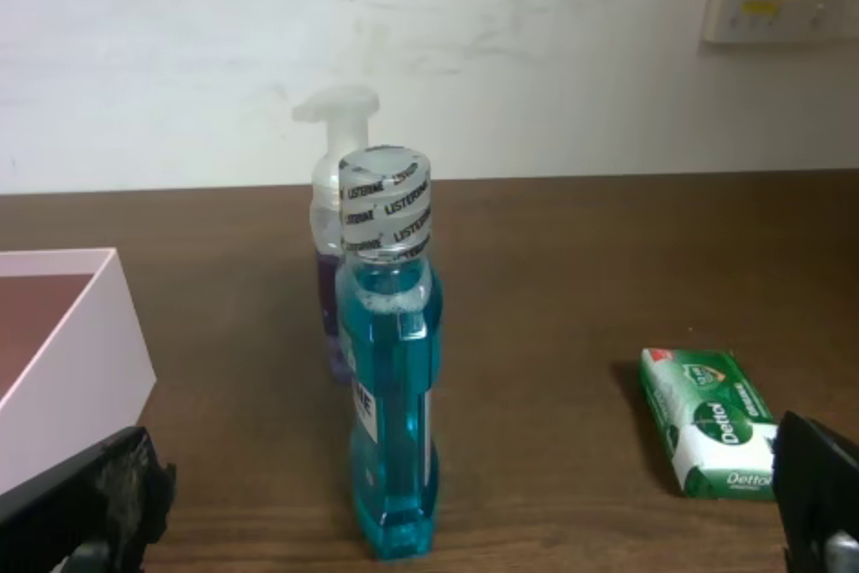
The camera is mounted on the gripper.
To get the green soap packet at pixel column 717, row 425 more centred, should the arm rotate the camera a bit right?
Answer:
yes
If the gripper drifted off the teal mouthwash bottle at pixel column 387, row 281 and ended up over the green soap packet at pixel column 717, row 425, which way did it drift, right or left?
Answer:
right
